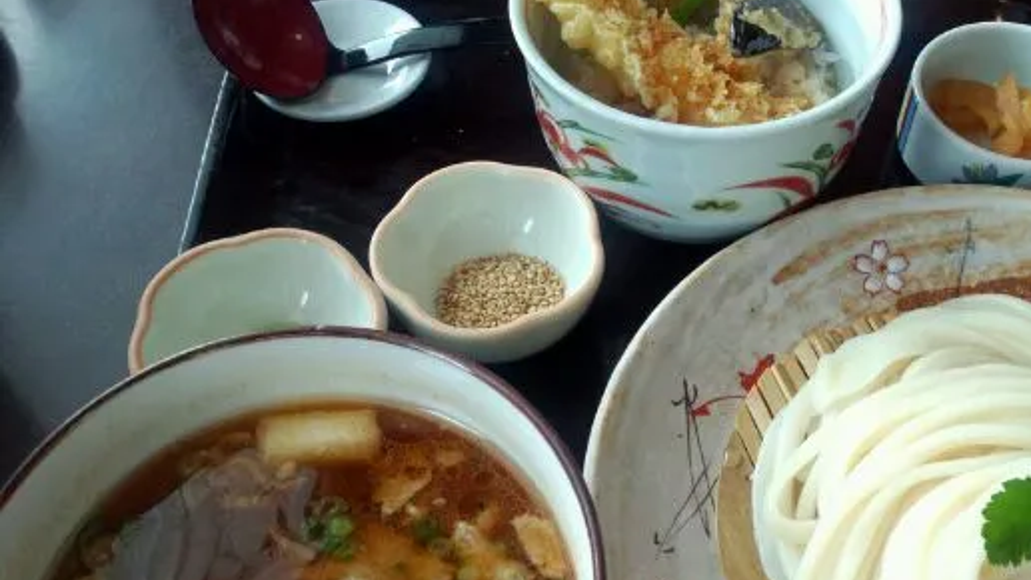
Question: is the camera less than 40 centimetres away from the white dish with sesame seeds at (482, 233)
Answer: no

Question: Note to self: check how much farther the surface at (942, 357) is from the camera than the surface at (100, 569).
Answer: 8.8 centimetres

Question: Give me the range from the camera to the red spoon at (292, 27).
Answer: 66.2 centimetres

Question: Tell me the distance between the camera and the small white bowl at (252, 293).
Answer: 59.3 centimetres

